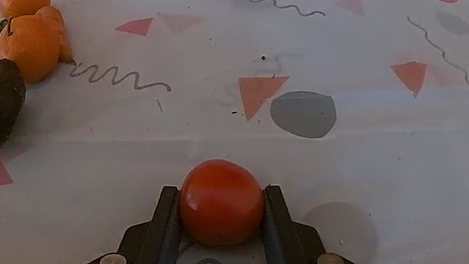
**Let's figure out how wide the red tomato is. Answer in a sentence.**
The width of the red tomato is 27 mm.

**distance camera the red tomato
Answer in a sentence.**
The z-distance from the camera to the red tomato is 105 mm.

